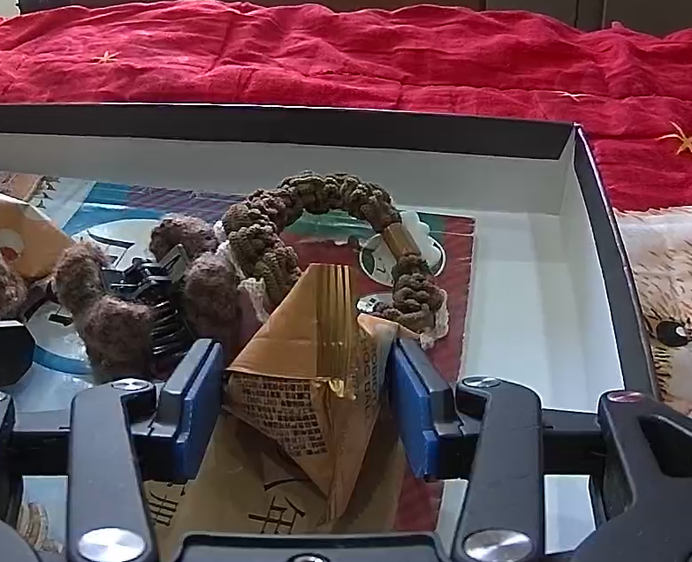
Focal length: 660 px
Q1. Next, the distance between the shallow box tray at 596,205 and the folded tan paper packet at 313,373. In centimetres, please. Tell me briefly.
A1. approx 12.0 centimeters

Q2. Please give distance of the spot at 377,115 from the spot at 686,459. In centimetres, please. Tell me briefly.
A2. Roughly 18.7 centimeters.

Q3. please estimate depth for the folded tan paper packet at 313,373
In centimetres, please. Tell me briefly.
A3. Somewhere near 12.6 centimeters.

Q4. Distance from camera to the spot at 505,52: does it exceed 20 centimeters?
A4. yes

